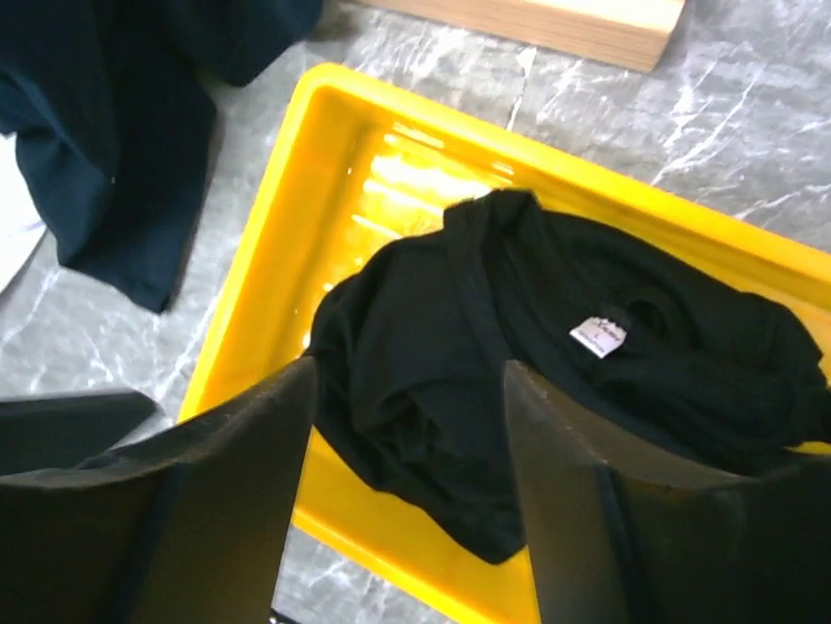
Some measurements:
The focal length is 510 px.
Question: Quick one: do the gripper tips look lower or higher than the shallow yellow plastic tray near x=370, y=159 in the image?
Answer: lower

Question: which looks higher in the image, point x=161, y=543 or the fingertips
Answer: the fingertips

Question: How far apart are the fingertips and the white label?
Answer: 13.5 cm

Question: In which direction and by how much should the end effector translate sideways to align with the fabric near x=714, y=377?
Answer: 14.0 cm to the right

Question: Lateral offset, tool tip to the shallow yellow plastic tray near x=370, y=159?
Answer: 3.2 cm to the left

